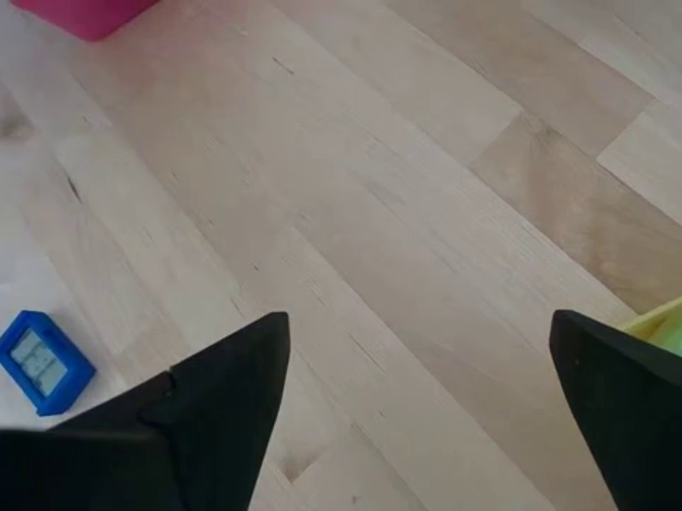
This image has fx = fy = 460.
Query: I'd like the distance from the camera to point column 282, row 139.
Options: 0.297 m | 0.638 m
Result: 0.297 m
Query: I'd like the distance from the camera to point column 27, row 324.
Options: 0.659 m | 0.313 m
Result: 0.313 m
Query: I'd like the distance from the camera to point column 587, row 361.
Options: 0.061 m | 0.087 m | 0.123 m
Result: 0.087 m
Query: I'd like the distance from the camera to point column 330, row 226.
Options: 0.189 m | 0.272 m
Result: 0.272 m
